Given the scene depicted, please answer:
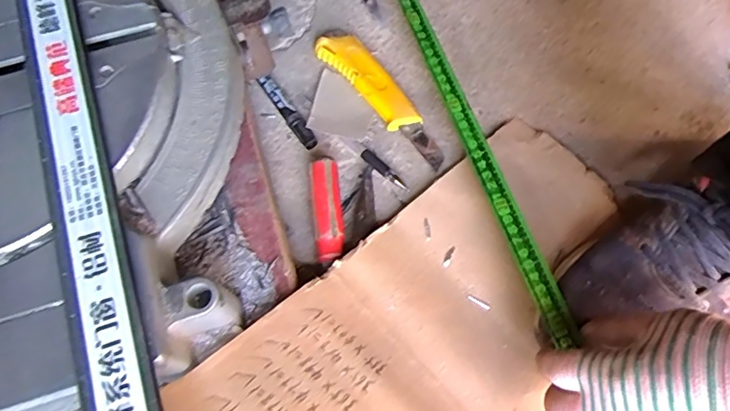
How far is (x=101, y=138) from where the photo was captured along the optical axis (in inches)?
13.89

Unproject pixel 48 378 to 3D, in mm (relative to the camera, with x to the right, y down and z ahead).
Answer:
(-181, 99, 306)

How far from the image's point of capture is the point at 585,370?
0.32 meters

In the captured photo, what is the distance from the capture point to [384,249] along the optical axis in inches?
16.79

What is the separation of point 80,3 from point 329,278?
0.28 metres

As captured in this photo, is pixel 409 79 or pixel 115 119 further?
pixel 409 79

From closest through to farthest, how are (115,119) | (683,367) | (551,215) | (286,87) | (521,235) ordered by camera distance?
(683,367) → (115,119) → (521,235) → (551,215) → (286,87)

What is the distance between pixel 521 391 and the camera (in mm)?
391

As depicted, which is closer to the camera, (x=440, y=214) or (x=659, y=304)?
(x=659, y=304)

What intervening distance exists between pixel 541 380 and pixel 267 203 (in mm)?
247

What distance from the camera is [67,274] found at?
317 millimetres

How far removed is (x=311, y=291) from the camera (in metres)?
0.39

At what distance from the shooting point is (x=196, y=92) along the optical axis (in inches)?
15.71

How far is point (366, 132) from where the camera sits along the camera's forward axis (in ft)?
1.58

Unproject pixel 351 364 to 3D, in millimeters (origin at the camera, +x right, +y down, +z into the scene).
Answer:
(-9, 110, 369)

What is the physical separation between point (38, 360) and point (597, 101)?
1.616 feet

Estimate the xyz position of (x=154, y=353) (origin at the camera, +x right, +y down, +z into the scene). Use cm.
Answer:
(-12.2, 8.6, 31.0)

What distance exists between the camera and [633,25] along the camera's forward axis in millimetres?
543

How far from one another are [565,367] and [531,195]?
6.87 inches

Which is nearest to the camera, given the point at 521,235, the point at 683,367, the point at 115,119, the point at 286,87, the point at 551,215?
the point at 683,367

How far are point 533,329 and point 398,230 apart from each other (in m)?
0.13

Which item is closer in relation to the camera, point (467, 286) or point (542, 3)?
point (467, 286)

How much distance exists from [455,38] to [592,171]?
0.611ft
